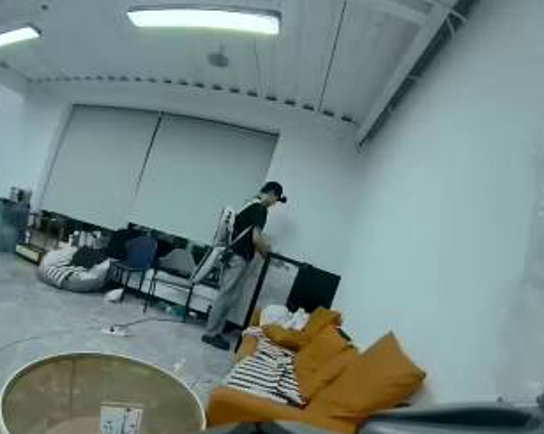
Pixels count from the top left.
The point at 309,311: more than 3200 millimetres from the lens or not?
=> nope
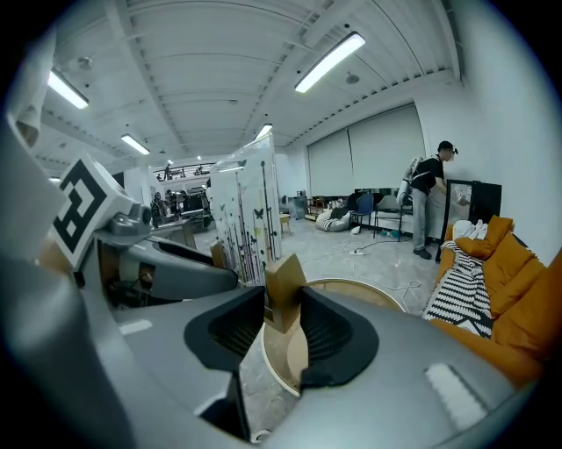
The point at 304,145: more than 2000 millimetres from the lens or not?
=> yep
